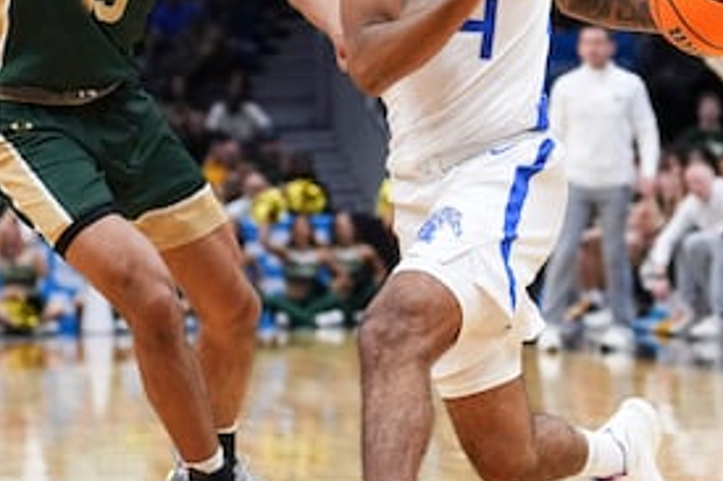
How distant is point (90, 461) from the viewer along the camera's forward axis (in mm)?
8030

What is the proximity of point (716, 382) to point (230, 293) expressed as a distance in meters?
5.64

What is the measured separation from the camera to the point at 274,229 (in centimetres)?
1756

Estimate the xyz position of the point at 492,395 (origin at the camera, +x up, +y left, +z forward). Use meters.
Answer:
(-0.38, -0.32, 5.09)

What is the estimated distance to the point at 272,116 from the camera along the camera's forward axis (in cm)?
2300

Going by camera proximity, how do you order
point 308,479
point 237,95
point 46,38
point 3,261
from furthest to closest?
point 237,95
point 3,261
point 308,479
point 46,38

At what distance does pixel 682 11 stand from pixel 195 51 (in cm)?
1748

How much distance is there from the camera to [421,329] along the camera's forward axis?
4.69 metres

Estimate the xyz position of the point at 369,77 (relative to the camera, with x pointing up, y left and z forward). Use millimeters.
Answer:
(371, -18, 4725)

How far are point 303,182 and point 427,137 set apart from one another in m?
12.9

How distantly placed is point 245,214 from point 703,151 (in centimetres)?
430

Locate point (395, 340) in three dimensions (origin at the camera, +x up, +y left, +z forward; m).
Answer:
(-0.22, -0.08, 4.66)

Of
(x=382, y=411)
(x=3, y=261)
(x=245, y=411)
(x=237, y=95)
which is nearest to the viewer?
(x=382, y=411)

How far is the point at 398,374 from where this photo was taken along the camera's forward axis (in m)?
4.62

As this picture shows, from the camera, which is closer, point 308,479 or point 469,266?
point 469,266

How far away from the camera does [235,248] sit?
5.87 metres

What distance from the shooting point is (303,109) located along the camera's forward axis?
2309cm

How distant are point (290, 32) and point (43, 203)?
1841cm

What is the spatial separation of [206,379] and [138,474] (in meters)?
1.73

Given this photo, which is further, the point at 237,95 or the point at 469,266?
the point at 237,95

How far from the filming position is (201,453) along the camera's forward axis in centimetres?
555

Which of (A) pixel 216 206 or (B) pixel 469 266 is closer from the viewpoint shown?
(B) pixel 469 266

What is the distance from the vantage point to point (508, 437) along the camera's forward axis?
5.15m
